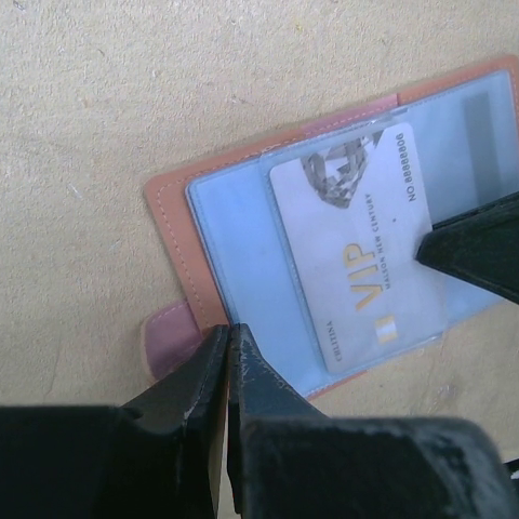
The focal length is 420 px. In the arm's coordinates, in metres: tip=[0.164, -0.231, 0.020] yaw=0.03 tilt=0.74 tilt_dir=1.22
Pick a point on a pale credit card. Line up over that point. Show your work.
Pale credit card: at (356, 249)
Going straight down, the gripper lands at: (223, 326)
Gap right in the image ≈ 0.050 m
Gap up in the image ≈ 0.029 m
Image right, in the arm's axes = (cos(yaw), sin(yaw)) = (cos(0.03), sin(0.03)) = (1.000, 0.030)
Image up, in the arm's axes = (-sin(yaw), cos(yaw)) = (-0.030, 1.000)
Move = gap right × image right + gap up × image up = 0.050 × (1.000, 0.030) + 0.029 × (-0.030, 1.000) = (0.049, 0.031) m
New position = tip + move = (0.164, -0.231) + (0.049, 0.031) = (0.213, -0.200) m
Distance to move = √(0.049² + 0.031²) = 0.058 m
Already lined up (within 0.02 m)? 0.058 ≥ 0.02, so no
